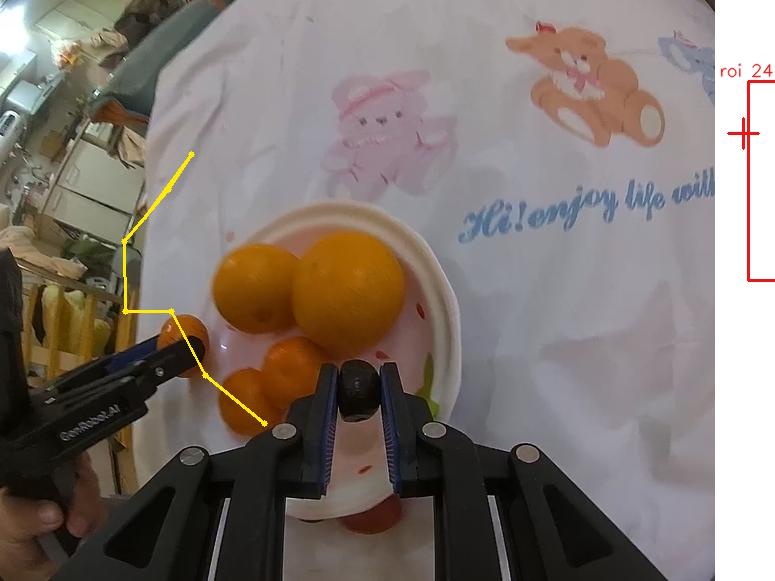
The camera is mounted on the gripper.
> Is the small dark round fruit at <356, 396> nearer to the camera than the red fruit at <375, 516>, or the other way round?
the small dark round fruit
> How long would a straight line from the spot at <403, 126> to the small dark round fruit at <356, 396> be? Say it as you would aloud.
nineteen centimetres
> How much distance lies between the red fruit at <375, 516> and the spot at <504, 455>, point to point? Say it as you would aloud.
ten centimetres
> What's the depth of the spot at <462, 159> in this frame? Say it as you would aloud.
seventeen centimetres
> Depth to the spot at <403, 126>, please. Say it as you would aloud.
twenty centimetres
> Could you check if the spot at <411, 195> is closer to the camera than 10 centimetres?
nope
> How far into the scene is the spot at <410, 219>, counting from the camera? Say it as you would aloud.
eighteen centimetres
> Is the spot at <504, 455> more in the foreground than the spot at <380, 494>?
yep
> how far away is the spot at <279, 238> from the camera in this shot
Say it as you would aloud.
twenty-one centimetres
